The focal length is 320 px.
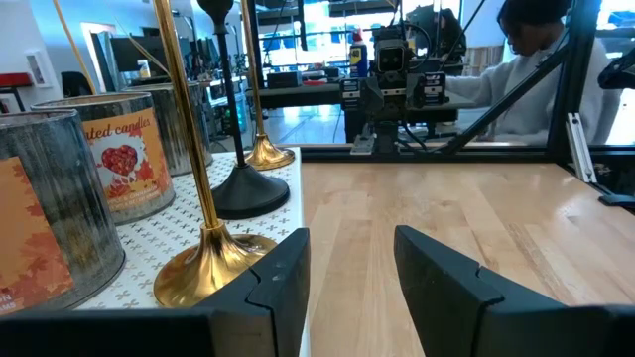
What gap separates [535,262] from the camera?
1.249 ft

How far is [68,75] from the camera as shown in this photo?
3.23 m

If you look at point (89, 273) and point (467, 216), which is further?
point (467, 216)

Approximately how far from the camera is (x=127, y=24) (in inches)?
143.17

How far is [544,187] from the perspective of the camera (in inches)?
22.81

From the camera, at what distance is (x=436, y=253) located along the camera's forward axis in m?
0.08

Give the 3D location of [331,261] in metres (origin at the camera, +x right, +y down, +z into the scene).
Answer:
(0.015, 0.103, 0.412)

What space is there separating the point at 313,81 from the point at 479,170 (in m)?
0.70

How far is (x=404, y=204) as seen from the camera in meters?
0.55

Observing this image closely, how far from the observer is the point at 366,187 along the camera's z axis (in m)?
0.63

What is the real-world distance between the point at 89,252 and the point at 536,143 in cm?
88.3

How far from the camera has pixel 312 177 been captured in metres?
0.70

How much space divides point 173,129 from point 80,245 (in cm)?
18.8

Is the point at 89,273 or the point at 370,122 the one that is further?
the point at 370,122

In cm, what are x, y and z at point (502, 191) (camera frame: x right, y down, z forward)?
(32.6, 1.9, 57.1)

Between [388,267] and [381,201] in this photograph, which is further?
[381,201]

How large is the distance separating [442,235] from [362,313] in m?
0.19
